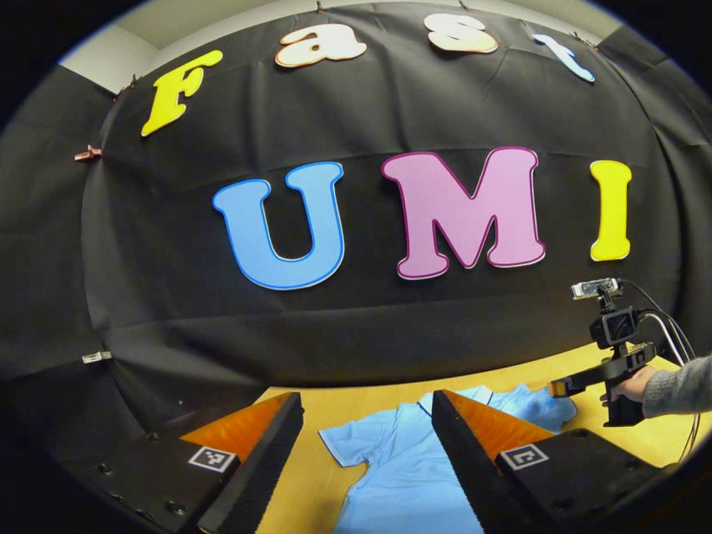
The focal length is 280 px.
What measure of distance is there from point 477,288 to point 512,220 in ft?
0.65

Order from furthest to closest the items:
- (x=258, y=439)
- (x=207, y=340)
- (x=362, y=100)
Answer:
(x=207, y=340) → (x=362, y=100) → (x=258, y=439)

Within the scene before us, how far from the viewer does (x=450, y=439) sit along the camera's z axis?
0.315 ft

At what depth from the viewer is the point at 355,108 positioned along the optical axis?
519mm

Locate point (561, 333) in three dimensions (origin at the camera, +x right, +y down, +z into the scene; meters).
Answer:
(0.581, 0.212, 0.581)

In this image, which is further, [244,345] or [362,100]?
[244,345]

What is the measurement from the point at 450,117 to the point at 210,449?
0.69m

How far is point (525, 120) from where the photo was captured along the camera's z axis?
1.542ft

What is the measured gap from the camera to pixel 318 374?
2.298ft

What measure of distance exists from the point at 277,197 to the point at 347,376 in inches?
21.86

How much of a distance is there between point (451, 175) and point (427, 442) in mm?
628

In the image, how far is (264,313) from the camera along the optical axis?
2.041 ft

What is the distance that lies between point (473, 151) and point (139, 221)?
2.992 feet

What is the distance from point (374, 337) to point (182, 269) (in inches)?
21.32

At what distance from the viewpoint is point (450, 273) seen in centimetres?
57.3

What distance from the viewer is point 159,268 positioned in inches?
24.26

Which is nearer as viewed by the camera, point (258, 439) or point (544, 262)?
point (258, 439)

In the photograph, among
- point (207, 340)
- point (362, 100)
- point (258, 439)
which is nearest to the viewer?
point (258, 439)

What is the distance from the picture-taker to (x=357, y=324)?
2.037 ft

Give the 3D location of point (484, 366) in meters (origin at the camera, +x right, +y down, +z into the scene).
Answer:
(0.349, 0.307, 0.629)

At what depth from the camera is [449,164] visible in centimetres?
51.7

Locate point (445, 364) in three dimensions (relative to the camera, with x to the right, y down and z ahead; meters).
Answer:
(0.232, 0.289, 0.638)

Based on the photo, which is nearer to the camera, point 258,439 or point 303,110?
point 258,439
